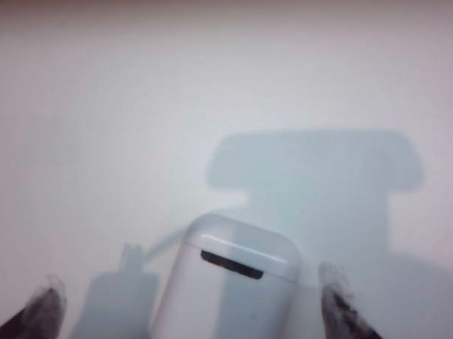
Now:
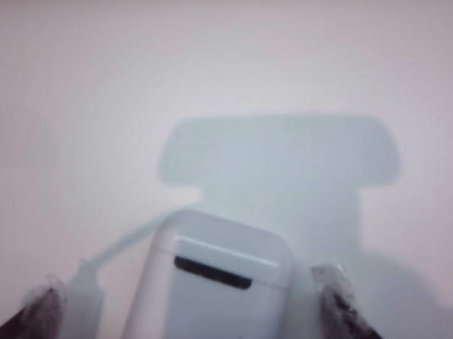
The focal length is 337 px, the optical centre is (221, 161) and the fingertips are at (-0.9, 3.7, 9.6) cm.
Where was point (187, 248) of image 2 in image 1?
[211, 244]
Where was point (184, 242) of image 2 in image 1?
[209, 239]
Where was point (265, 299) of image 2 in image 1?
[273, 288]
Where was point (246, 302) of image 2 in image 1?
[258, 290]
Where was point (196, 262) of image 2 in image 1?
[218, 255]
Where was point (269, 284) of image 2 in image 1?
[277, 276]
